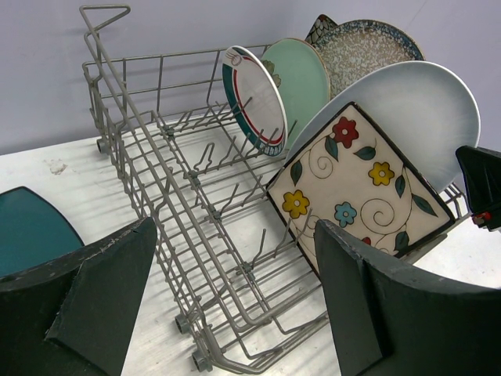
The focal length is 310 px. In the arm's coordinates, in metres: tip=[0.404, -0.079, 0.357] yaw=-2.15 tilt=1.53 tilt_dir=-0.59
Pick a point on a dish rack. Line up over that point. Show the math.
Dish rack: pixel (246, 289)
Spot straight below the gripper: (174, 349)
Gap right in the image ≈ 0.095 m
Gap up in the image ≈ 0.086 m
Image right, in the arm's axes = (cos(yaw), sin(yaw)) = (cos(-2.15), sin(-2.15)) = (-0.547, -0.837)
Image up, in the arm's axes = (-sin(yaw), cos(yaw)) = (0.837, -0.547)
Move = gap right × image right + gap up × image up = 0.095 × (-0.547, -0.837) + 0.086 × (0.837, -0.547) = (0.020, -0.127) m
Goal = tip + move = (0.404, -0.079) + (0.020, -0.127) = (0.424, -0.206) m
Length of the move = √(0.020² + (-0.127)²) = 0.129 m
Lined up before the move (within 0.02 m)? 0.129 ≥ 0.02, so no
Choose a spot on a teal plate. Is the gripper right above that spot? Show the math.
Teal plate: pixel (37, 235)
Spot straight below the gripper: (174, 349)
Gap right in the image ≈ -0.215 m
Gap up in the image ≈ 0.131 m
Image right, in the arm's axes = (cos(yaw), sin(yaw)) = (cos(-2.15), sin(-2.15)) = (-0.547, -0.837)
Image up, in the arm's axes = (-sin(yaw), cos(yaw)) = (0.837, -0.547)
Move = gap right × image right + gap up × image up = -0.215 × (-0.547, -0.837) + 0.131 × (0.837, -0.547) = (0.227, 0.108) m
Goal = tip + move = (0.404, -0.079) + (0.227, 0.108) = (0.631, 0.029) m
Length of the move = √(0.227² + 0.108²) = 0.251 m
Lined up (within 0.02 m)? 0.251 ≥ 0.02, so no
